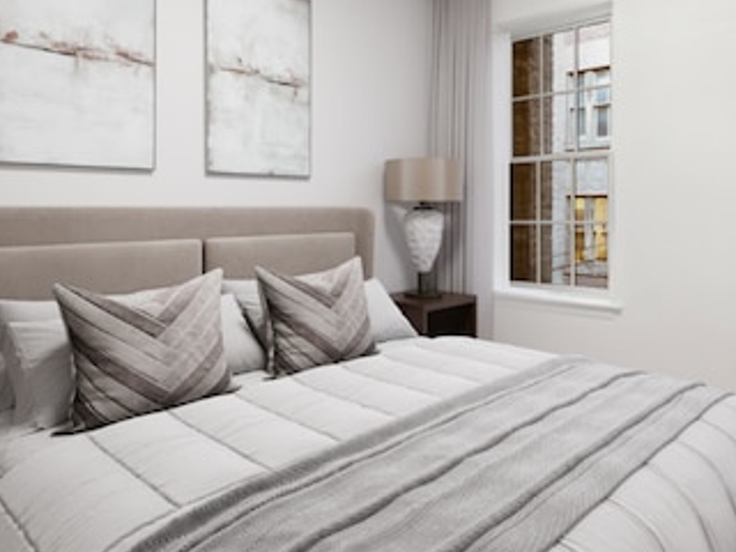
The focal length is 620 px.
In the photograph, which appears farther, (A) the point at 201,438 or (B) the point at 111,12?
(B) the point at 111,12

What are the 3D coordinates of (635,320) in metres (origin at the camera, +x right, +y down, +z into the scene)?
(1.49, 0.23, 3.77)

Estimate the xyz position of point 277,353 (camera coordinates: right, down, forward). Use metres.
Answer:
(-0.38, 0.30, 2.52)

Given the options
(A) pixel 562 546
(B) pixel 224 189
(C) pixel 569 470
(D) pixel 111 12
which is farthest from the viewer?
(B) pixel 224 189

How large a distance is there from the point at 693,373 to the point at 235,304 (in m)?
2.50

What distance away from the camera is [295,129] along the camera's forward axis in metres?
3.48

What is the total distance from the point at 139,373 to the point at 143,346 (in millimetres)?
89

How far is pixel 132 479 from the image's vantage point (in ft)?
4.91

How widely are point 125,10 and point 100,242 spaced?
107 cm

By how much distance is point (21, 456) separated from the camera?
5.74 feet

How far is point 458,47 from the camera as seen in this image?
4.25 metres

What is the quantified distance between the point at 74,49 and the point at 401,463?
6.98 feet

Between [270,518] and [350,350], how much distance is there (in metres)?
1.38

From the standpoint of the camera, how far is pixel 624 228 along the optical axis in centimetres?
374

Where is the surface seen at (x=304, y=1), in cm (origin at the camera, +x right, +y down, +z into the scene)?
(-38, -162, 345)

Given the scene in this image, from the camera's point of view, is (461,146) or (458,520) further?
(461,146)

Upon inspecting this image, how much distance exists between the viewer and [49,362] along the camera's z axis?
6.38ft

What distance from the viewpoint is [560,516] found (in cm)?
142

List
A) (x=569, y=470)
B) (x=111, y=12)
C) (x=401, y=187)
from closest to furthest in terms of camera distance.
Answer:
(x=569, y=470) → (x=111, y=12) → (x=401, y=187)

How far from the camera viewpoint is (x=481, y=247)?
4216 mm

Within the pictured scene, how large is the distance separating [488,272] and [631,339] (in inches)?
35.7

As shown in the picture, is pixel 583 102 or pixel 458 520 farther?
pixel 583 102

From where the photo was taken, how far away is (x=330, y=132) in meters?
3.72
